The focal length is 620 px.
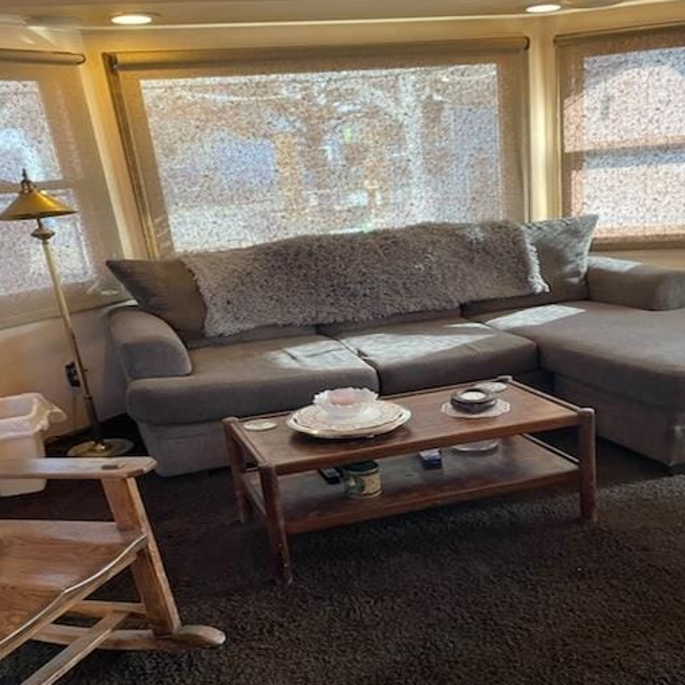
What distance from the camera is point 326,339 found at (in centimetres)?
310

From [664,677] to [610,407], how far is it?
1240mm

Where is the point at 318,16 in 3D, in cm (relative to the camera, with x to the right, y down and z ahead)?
(-12, -163, 316)

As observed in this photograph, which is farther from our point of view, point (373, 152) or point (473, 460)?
point (373, 152)

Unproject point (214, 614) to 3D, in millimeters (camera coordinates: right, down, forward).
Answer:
(-361, 767, 1728)

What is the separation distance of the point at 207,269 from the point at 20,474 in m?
1.73

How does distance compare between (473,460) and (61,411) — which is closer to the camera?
(473,460)

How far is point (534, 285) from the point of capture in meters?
3.38

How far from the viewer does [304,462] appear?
1.75 meters

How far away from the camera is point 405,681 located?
56.6 inches

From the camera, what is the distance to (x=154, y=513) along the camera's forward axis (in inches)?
91.8

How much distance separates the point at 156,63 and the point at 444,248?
1796 millimetres

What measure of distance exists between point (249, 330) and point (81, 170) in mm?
1204

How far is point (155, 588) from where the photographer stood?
155 cm

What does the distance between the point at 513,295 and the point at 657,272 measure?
2.31 feet

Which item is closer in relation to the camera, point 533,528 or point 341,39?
point 533,528

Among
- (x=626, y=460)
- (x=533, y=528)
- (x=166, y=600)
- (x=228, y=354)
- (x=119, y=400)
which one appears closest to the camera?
(x=166, y=600)

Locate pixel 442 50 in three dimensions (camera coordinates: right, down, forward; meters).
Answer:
(0.57, -1.66, 3.59)

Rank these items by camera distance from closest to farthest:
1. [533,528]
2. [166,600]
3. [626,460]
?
[166,600], [533,528], [626,460]

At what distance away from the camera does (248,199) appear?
353 centimetres

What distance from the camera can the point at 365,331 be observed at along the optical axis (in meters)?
3.25

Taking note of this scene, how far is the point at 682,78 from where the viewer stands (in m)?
3.45

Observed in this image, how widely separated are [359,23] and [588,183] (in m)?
1.63
